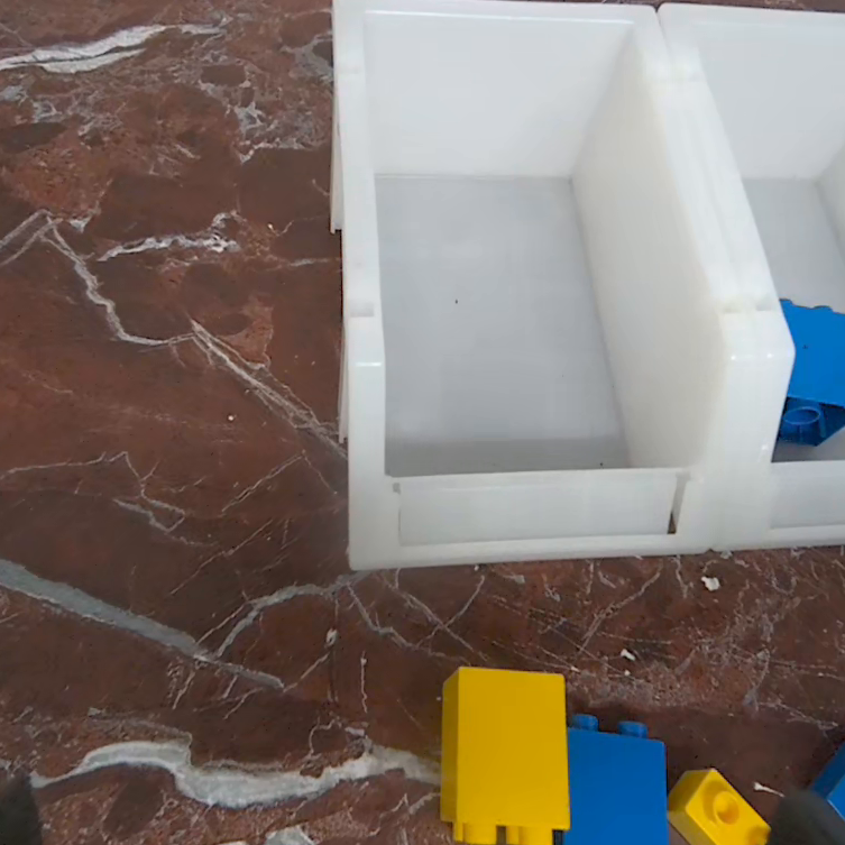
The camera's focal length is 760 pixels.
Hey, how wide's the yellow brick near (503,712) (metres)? Around 0.036 m across.
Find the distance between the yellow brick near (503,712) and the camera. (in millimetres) Around 217 mm.
